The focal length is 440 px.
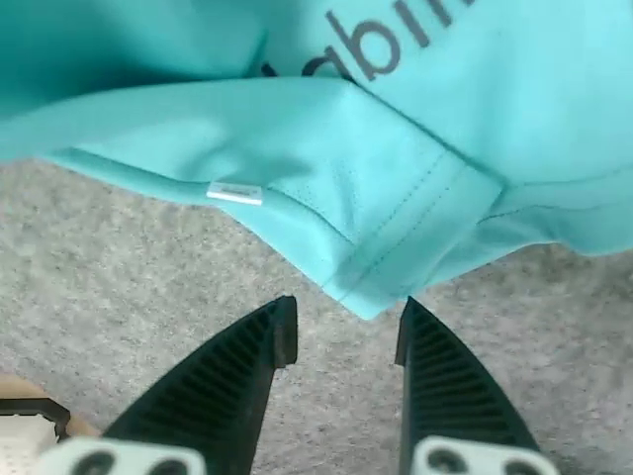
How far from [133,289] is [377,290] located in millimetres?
97

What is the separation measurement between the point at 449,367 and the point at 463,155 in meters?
0.06

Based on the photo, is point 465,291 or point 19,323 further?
point 19,323

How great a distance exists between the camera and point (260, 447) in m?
0.22

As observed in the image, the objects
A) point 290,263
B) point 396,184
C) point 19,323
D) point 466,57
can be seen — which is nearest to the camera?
point 466,57

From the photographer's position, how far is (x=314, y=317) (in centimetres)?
16.8

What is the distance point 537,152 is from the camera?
120 mm

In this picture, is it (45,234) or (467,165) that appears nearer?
(467,165)

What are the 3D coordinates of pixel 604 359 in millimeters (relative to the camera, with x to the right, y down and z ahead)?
(98, 43, 157)

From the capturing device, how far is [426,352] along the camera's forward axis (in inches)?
4.08

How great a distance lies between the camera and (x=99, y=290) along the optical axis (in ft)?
0.58

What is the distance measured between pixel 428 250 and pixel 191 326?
102 millimetres

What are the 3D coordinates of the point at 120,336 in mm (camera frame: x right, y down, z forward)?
(-88, 42, 192)

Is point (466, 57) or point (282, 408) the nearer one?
point (466, 57)

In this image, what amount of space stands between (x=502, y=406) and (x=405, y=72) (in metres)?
0.08

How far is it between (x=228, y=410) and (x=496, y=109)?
9.6 centimetres

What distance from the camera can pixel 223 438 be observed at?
8.1 centimetres

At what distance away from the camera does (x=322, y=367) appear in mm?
183

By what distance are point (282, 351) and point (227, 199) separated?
0.05 meters

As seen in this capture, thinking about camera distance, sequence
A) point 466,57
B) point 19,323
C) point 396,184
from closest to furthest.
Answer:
1. point 466,57
2. point 396,184
3. point 19,323

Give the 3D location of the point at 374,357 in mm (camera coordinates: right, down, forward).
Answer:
(19, 47, 175)

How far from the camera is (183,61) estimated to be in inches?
4.60

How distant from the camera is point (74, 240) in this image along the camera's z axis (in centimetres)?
16.5
